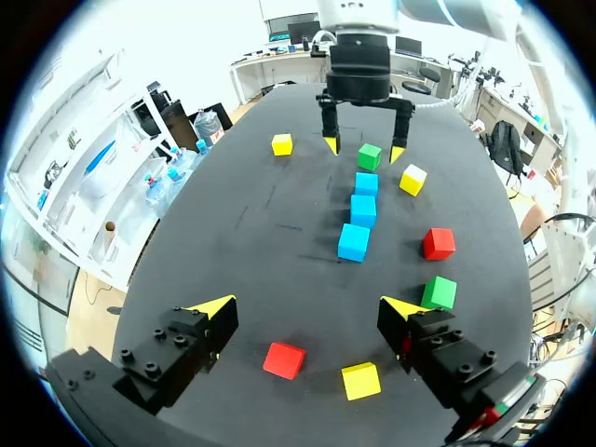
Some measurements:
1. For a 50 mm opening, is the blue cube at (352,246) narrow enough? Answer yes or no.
Yes.
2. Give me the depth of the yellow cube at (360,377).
Approximately 130 mm.
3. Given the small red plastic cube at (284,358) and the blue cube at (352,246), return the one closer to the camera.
The small red plastic cube.
